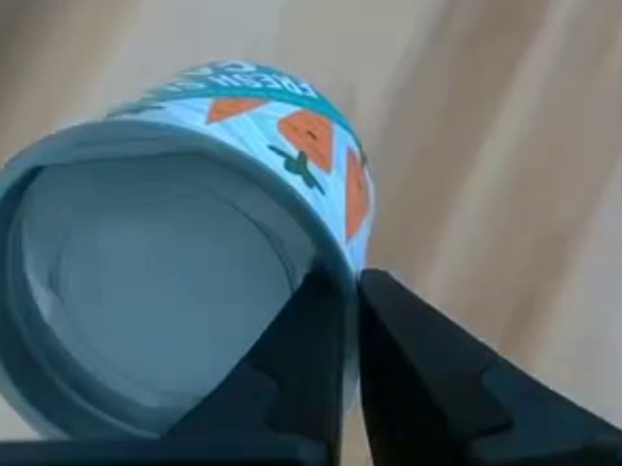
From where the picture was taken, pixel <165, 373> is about 12 cm away.
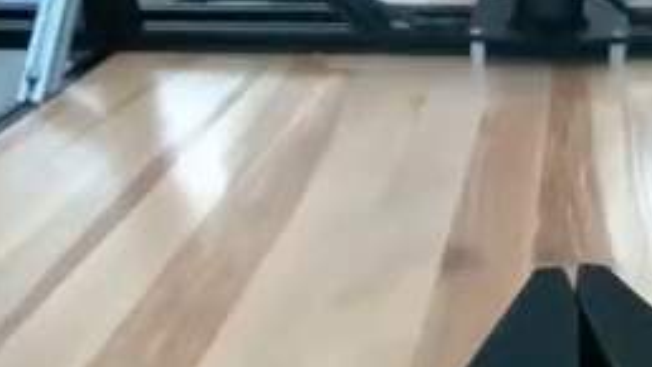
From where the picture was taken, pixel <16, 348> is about 40 cm away.
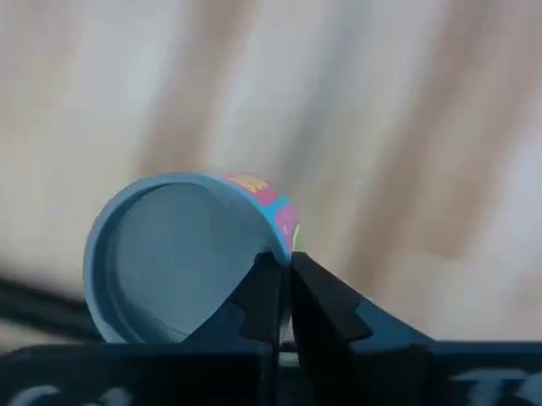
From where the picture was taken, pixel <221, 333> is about 6 cm away.
